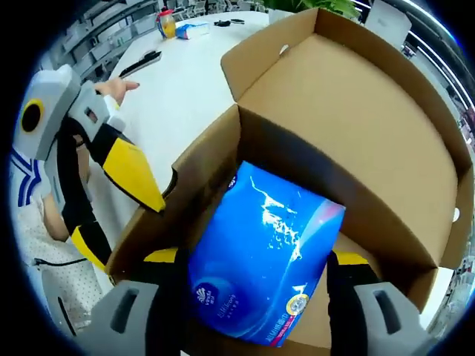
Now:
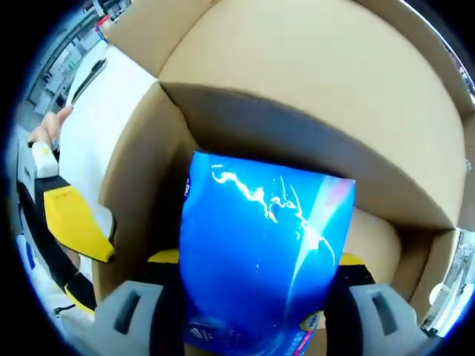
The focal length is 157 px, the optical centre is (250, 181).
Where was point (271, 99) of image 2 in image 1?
[306, 141]
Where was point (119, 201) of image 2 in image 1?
[183, 175]
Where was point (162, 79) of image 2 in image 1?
[241, 105]
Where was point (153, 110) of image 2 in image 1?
[228, 122]
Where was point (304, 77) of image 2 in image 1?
[328, 131]
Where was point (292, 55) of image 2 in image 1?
[324, 115]
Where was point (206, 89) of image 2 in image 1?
[269, 123]
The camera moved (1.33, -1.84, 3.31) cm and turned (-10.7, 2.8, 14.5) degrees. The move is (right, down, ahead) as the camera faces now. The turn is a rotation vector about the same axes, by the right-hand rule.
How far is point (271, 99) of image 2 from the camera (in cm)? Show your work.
In image 1: (306, 141)
Lens distortion: too large to triangulate
Depth by eye ≈ 4.9 cm
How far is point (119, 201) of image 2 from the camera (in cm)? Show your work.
In image 1: (183, 175)
Lens distortion: too large to triangulate
Depth by eye ≈ 5.3 cm
